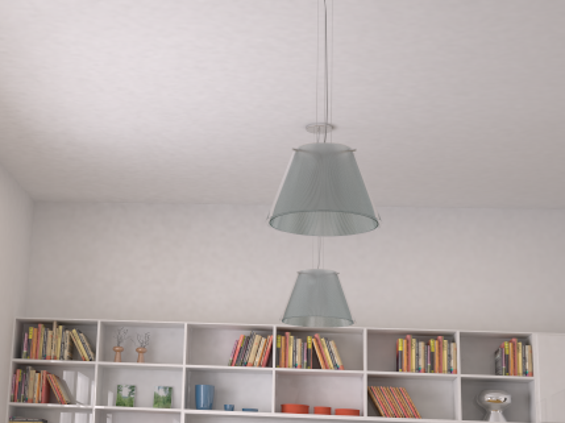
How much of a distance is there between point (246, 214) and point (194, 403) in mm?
1571

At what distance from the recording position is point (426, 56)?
6315mm

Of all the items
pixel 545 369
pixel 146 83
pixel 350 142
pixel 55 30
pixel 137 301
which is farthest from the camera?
pixel 137 301

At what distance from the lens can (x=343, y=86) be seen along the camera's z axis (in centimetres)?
678

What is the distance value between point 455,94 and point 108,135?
231cm

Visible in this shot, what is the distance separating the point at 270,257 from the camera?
9.37 m

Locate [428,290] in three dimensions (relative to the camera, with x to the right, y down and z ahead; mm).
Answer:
(1119, 607, 9280)

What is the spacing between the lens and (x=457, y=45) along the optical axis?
6168mm

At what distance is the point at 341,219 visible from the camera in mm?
4920

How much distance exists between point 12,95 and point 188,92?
3.59 ft

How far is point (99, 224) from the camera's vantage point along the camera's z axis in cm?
945

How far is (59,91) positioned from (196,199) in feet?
8.54

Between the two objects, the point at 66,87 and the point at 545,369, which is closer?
the point at 66,87

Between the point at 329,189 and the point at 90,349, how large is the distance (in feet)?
15.7

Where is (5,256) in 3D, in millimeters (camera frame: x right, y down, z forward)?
(-2068, 340, 8608)

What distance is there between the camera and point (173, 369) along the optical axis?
8982mm

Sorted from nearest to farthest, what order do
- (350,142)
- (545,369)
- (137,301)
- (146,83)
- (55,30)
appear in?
(55,30)
(146,83)
(350,142)
(545,369)
(137,301)

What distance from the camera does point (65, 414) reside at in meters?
9.00

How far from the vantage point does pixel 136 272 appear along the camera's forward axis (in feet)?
30.7

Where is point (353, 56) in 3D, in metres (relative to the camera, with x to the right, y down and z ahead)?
(0.38, -0.83, 6.32)

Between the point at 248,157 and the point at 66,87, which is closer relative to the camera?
the point at 66,87

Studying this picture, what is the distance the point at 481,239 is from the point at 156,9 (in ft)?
14.4

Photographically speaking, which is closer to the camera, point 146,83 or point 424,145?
point 146,83
